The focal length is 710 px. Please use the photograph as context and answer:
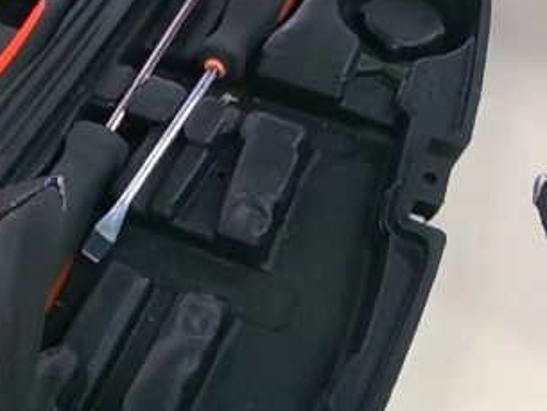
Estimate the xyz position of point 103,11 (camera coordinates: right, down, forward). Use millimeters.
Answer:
(-68, -77, 276)

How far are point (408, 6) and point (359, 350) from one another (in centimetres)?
16.0

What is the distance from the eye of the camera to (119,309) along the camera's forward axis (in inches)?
8.53

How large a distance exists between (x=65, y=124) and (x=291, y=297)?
98mm

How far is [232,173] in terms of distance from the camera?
0.24m

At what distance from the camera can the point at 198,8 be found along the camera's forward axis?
295 millimetres

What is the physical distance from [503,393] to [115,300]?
0.407 ft

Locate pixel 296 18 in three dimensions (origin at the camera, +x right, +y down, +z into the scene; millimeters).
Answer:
(9, -75, 283)

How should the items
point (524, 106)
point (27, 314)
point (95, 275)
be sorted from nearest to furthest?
point (27, 314) → point (95, 275) → point (524, 106)

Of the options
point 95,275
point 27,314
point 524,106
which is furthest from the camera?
point 524,106

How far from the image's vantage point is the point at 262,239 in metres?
0.23

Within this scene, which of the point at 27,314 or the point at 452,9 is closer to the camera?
the point at 27,314

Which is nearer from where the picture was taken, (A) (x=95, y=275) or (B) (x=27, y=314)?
(B) (x=27, y=314)

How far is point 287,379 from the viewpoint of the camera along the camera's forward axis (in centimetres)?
21.7

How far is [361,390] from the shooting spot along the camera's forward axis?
19.9 cm

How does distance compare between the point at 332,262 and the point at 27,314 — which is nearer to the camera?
the point at 27,314

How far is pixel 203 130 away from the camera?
0.813ft

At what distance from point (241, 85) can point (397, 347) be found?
0.12 metres

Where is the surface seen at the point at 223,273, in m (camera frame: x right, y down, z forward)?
(-0.017, 0.022, 0.234)

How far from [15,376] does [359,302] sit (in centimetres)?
15.7

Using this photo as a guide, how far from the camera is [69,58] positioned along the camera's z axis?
260mm

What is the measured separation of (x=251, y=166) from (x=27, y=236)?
6.09 inches

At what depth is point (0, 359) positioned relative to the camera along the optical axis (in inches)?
3.05
